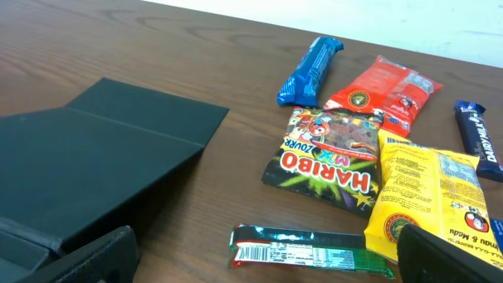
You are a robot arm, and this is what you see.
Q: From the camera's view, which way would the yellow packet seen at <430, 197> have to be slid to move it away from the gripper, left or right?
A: right
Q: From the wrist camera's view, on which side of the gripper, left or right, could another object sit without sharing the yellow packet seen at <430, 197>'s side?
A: left
